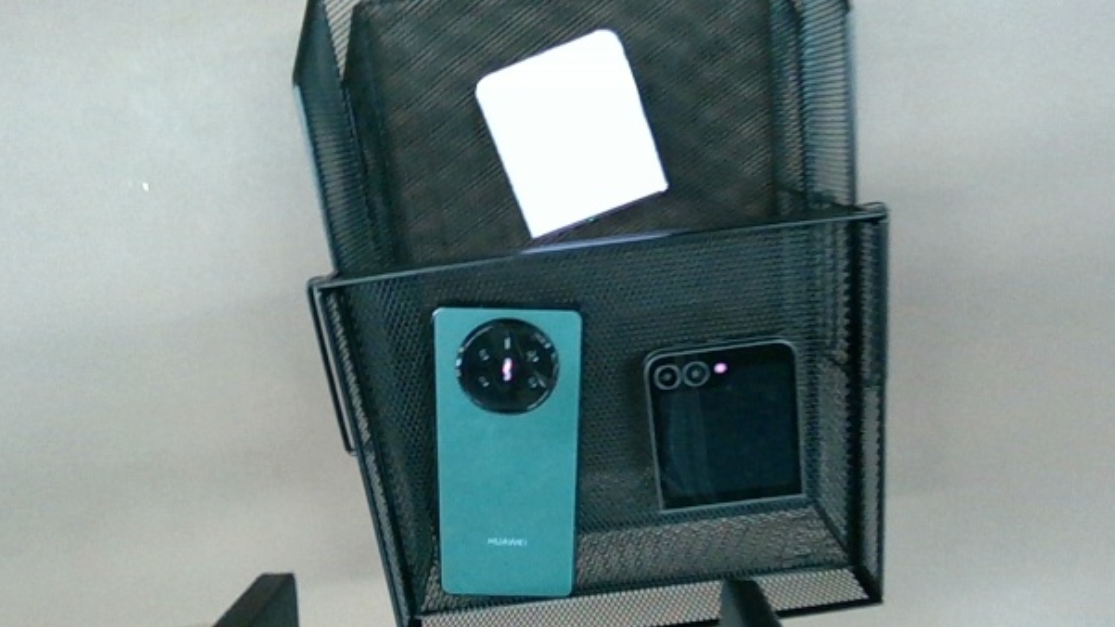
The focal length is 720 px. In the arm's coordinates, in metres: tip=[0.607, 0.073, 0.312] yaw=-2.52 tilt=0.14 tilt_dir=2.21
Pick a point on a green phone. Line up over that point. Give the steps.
Green phone: at (505, 473)
Going straight down, the gripper lands at: (534, 366)
Gap right in the image ≈ -0.015 m
Gap up in the image ≈ -0.056 m
Image right, in the arm's axes = (cos(yaw), sin(yaw)) = (cos(-2.52), sin(-2.52)) = (-0.813, -0.582)
Image up, in the arm's axes = (-sin(yaw), cos(yaw)) = (0.582, -0.813)
Move = gap right × image right + gap up × image up = -0.015 × (-0.813, -0.582) + (-0.056) × (0.582, -0.813) = (-0.020, 0.054) m
New position = tip + move = (0.607, 0.073) + (-0.020, 0.054) = (0.587, 0.127) m
Length of the move = √((-0.020)² + 0.054²) = 0.058 m
Already lined up (within 0.02 m)? 0.058 ≥ 0.02, so no
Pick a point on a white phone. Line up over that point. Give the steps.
White phone: at (574, 132)
Going straight down, the gripper lands at: (534, 366)
Gap right in the image ≈ 0.020 m
Gap up in the image ≈ 0.106 m
Image right, in the arm's axes = (cos(yaw), sin(yaw)) = (cos(-2.52), sin(-2.52)) = (-0.813, -0.582)
Image up, in the arm's axes = (-sin(yaw), cos(yaw)) = (0.582, -0.813)
Move = gap right × image right + gap up × image up = 0.020 × (-0.813, -0.582) + 0.106 × (0.582, -0.813) = (0.045, -0.098) m
New position = tip + move = (0.607, 0.073) + (0.045, -0.098) = (0.652, -0.025) m
Length of the move = √(0.045² + (-0.098)²) = 0.108 m
Already lined up (within 0.02 m)? 0.108 ≥ 0.02, so no
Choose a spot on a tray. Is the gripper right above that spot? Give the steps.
Tray: at (596, 618)
Going straight down, the gripper lands at: (534, 366)
Gap right in the image ≈ 0.030 m
Gap up in the image ≈ -0.136 m
Image right, in the arm's axes = (cos(yaw), sin(yaw)) = (cos(-2.52), sin(-2.52)) = (-0.813, -0.582)
Image up, in the arm's axes = (-sin(yaw), cos(yaw)) = (0.582, -0.813)
Move = gap right × image right + gap up × image up = 0.030 × (-0.813, -0.582) + (-0.136) × (0.582, -0.813) = (-0.104, 0.093) m
New position = tip + move = (0.607, 0.073) + (-0.104, 0.093) = (0.503, 0.166) m
Length of the move = √((-0.104)² + 0.093²) = 0.140 m
Lined up (within 0.02 m)? 0.140 ≥ 0.02, so no
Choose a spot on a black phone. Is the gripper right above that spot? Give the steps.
Black phone: at (726, 427)
Going straight down, the gripper lands at: (534, 366)
Gap right in the image ≈ 0.092 m
Gap up in the image ≈ -0.033 m
Image right, in the arm's axes = (cos(yaw), sin(yaw)) = (cos(-2.52), sin(-2.52)) = (-0.813, -0.582)
Image up, in the arm's axes = (-sin(yaw), cos(yaw)) = (0.582, -0.813)
Move = gap right × image right + gap up × image up = 0.092 × (-0.813, -0.582) + (-0.033) × (0.582, -0.813) = (-0.094, -0.027) m
New position = tip + move = (0.607, 0.073) + (-0.094, -0.027) = (0.513, 0.046) m
Length of the move = √((-0.094)² + (-0.027)²) = 0.098 m
Lined up (within 0.02 m)? 0.098 ≥ 0.02, so no
